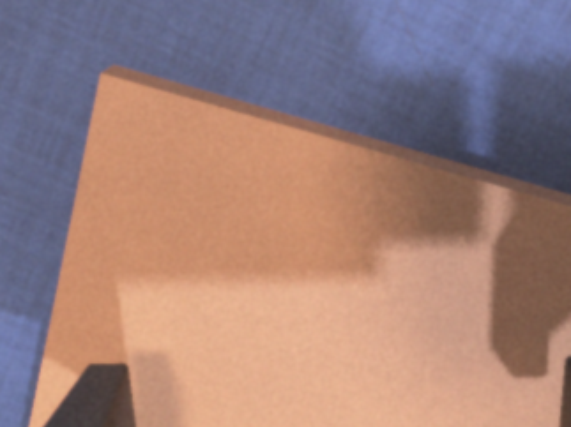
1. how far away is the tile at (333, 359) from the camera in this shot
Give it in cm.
15.4 cm.
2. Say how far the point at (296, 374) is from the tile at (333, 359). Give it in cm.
0.8 cm.
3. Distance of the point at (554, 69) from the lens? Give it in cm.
14.2 cm.
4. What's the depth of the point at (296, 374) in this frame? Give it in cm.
15.6 cm.
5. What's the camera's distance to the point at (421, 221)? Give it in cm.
14.4 cm.
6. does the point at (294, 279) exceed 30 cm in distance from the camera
No.
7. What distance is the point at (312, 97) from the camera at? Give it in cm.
14.7 cm.
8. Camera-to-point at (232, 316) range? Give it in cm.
15.2 cm.
